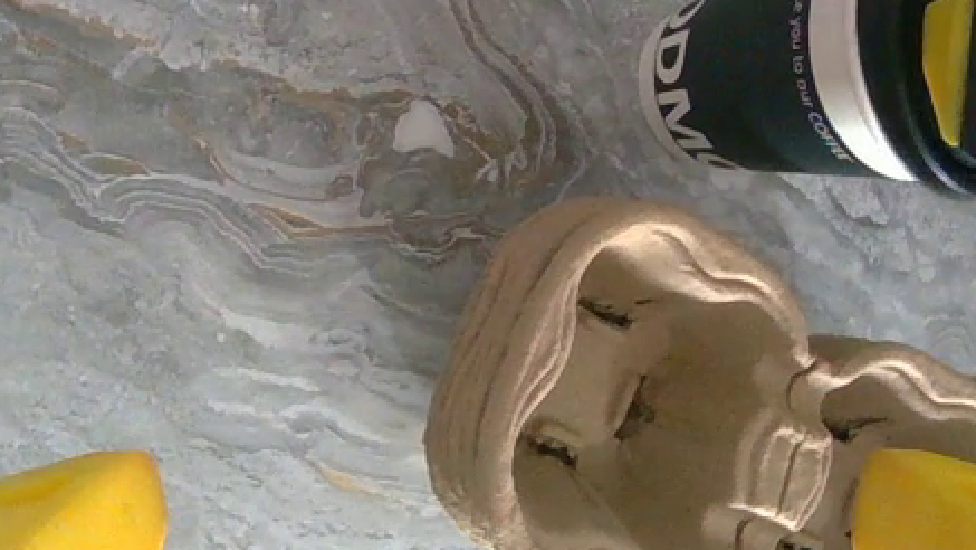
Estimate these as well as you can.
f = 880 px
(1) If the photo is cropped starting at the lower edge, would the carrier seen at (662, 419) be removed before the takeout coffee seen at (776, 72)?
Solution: yes
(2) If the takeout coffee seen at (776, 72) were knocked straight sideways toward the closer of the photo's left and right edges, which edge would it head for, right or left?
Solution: right
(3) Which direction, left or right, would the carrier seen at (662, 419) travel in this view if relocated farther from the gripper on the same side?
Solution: right
